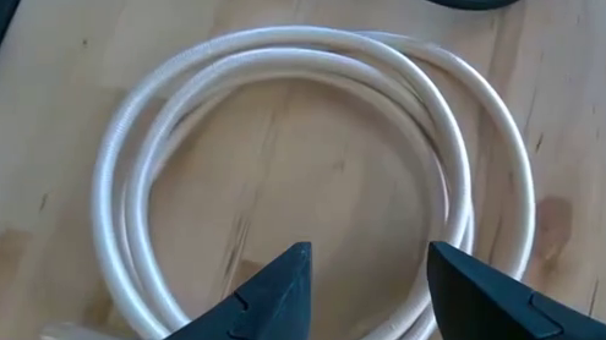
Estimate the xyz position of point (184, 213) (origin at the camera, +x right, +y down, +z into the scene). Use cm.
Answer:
(-4.7, 1.8, 16.3)

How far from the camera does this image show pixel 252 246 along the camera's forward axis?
0.15 m

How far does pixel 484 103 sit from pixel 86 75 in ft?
0.56

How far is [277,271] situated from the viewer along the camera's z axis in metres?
0.09

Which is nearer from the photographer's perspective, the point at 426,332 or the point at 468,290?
the point at 468,290

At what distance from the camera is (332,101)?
165mm

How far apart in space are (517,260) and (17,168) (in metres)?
0.21

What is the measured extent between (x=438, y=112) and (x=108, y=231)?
13.3 centimetres

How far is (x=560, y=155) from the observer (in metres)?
0.14

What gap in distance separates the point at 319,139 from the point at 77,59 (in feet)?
0.39

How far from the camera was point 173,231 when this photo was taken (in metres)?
0.16

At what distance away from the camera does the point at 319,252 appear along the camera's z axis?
0.15 metres

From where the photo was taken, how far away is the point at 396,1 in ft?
0.56

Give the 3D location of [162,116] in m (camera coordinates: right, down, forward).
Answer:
(-0.055, -0.021, 0.162)

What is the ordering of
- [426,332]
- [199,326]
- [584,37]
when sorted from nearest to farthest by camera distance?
[199,326] < [426,332] < [584,37]

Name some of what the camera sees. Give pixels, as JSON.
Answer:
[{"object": "white coiled USB cable", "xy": [307, 188]}]

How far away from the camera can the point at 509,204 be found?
14.4 cm

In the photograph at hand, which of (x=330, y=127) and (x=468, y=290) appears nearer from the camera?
(x=468, y=290)
